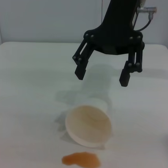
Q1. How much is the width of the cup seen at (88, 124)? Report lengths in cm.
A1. The real width of the cup seen at (88, 124) is roughly 7.6 centimeters.

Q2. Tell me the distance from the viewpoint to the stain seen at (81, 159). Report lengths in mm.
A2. The camera sees the stain seen at (81, 159) at a depth of 351 millimeters.

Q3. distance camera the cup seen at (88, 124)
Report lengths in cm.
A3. The cup seen at (88, 124) appears at a camera distance of 41.3 centimeters.

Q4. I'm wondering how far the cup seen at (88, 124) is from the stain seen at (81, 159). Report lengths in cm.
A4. The stain seen at (81, 159) and the cup seen at (88, 124) are 7.6 centimeters apart.

